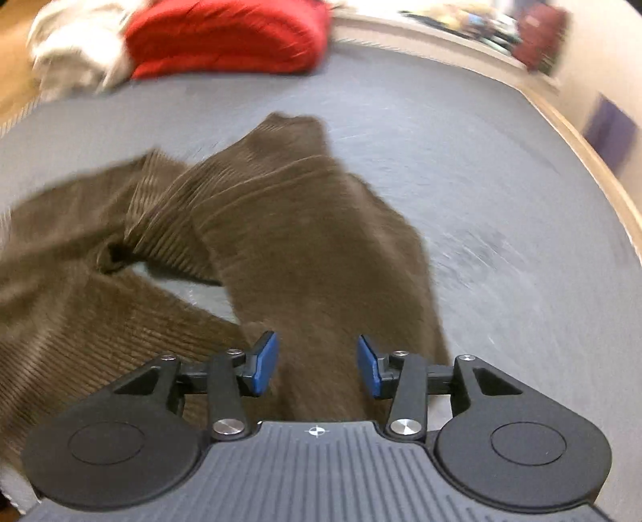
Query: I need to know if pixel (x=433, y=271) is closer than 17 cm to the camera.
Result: no
